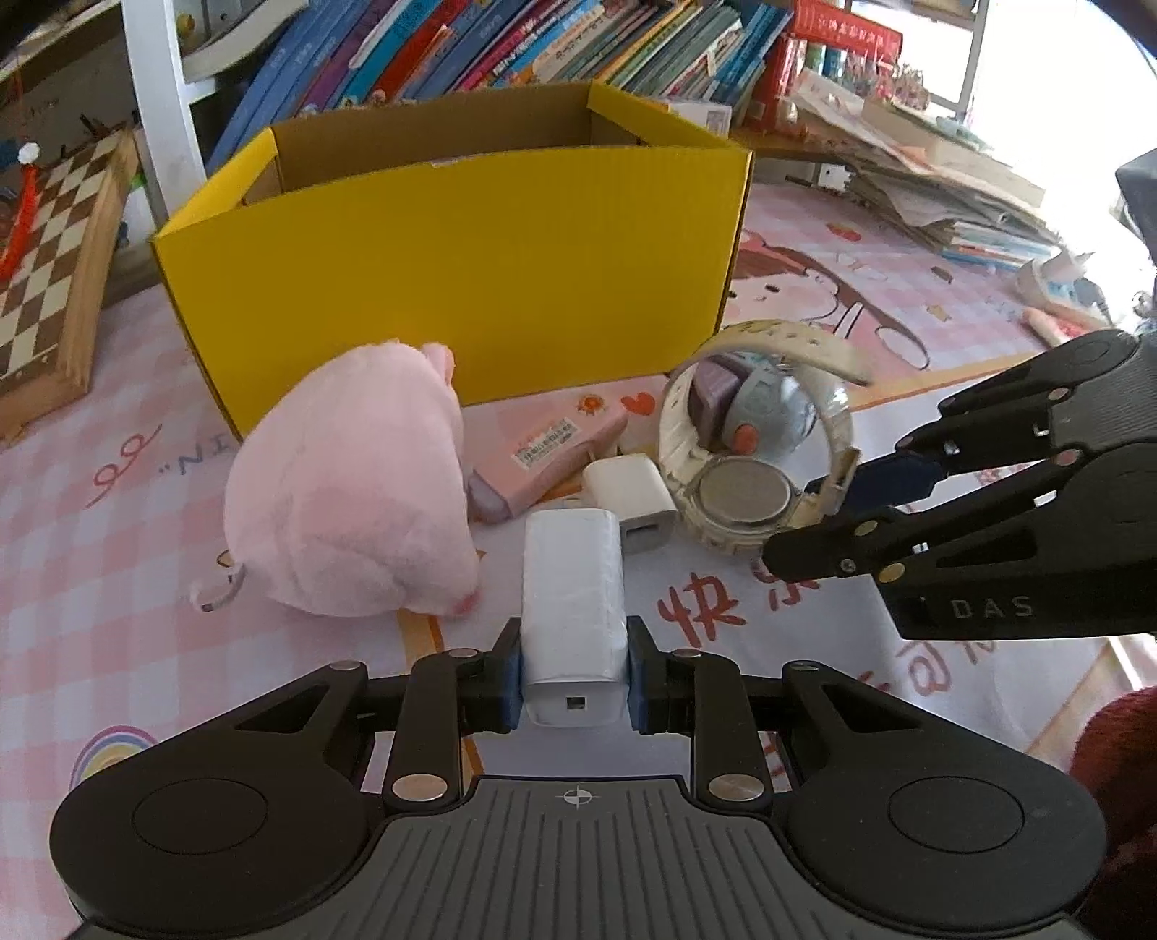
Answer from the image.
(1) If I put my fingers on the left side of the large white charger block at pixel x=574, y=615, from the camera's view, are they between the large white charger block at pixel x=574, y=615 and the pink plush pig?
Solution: yes
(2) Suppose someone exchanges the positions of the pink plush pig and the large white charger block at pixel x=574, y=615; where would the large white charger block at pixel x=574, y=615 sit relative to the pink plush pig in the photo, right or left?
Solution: left
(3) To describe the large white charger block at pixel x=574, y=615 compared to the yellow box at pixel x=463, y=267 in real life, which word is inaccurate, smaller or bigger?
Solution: bigger
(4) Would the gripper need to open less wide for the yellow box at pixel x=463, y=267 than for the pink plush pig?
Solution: no
